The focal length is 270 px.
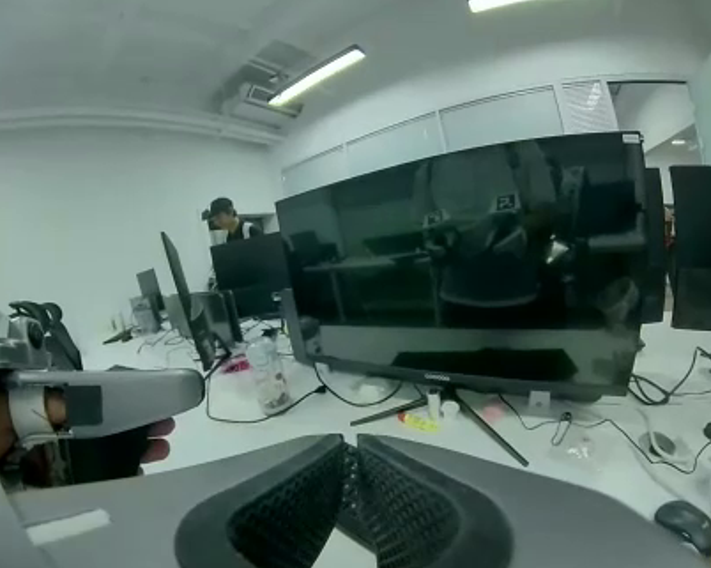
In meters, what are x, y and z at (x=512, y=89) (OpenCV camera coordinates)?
(1.584, -1.992, 2.186)

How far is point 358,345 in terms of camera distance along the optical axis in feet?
1.711

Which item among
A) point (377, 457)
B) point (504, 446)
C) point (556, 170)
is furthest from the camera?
point (504, 446)

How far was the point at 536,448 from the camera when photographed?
34.4 centimetres

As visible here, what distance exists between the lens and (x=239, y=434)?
0.505 m

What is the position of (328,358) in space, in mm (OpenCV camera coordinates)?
(-61, 165, 577)

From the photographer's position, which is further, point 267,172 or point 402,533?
point 267,172

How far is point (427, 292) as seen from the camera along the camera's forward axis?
0.419 metres

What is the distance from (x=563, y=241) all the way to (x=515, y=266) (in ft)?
0.236

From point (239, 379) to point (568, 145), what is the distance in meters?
0.938

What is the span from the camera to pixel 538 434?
14.59 inches

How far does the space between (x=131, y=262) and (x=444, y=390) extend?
3205mm

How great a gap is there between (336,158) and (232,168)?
1515 millimetres

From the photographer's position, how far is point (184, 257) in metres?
2.870

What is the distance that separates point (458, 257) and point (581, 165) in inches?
8.15

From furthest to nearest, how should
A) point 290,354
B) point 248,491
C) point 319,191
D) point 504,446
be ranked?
point 290,354, point 319,191, point 504,446, point 248,491

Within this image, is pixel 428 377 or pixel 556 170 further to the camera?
pixel 428 377

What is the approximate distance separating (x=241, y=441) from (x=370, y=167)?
3.319 m

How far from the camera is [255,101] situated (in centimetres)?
292.7

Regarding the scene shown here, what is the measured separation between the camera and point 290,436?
0.491 meters

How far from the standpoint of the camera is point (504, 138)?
7.755 ft

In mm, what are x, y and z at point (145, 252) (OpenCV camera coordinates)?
(-2311, -382, 2500)

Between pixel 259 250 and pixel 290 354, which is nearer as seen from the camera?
pixel 290 354
